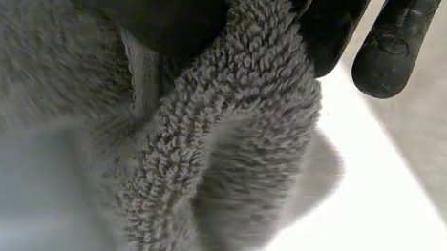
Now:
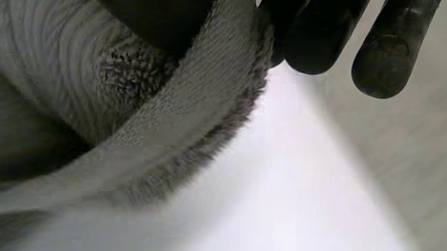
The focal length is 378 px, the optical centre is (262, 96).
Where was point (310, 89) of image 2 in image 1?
out of view
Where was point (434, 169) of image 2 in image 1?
out of view
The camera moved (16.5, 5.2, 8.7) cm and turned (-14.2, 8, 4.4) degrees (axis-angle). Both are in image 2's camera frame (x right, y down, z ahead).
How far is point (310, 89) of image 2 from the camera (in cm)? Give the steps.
In image 1: out of view, so can't triangulate
Depth ≈ 59.0 cm
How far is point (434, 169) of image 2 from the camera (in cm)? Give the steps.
In image 1: out of view, so can't triangulate
Depth ≈ 52.1 cm
